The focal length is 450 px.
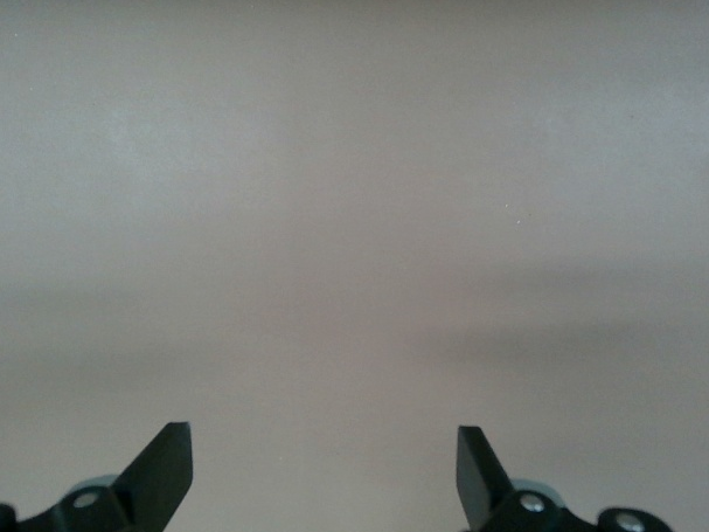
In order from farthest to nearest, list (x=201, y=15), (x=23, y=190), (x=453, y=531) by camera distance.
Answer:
(x=453, y=531) > (x=23, y=190) > (x=201, y=15)

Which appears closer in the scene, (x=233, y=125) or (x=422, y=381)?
(x=233, y=125)

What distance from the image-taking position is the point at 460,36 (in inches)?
19.08

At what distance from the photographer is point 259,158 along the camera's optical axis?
0.512m

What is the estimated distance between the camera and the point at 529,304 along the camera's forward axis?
1.738ft

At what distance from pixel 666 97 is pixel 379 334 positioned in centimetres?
41.4

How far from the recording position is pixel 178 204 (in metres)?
0.522

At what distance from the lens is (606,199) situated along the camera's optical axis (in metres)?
0.508

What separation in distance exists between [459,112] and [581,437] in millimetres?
421

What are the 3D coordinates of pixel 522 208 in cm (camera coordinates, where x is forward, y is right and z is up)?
(51.3, 19.1, 6.5)

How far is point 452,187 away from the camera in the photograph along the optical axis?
0.511m

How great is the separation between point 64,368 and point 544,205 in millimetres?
612

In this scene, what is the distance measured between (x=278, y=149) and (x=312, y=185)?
0.055 metres

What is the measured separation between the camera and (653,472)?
55.8 centimetres

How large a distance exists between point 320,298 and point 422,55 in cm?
29.3

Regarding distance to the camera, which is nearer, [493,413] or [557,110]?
[557,110]

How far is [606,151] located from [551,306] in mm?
185

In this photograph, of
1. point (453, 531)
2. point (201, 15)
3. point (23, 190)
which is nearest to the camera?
point (201, 15)

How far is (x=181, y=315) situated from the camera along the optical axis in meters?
0.544

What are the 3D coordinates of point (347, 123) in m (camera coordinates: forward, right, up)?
(0.503, -0.008, 0.158)

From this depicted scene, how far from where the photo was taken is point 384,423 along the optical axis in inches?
22.00

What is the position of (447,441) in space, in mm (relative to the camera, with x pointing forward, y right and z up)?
(560, 117, -219)
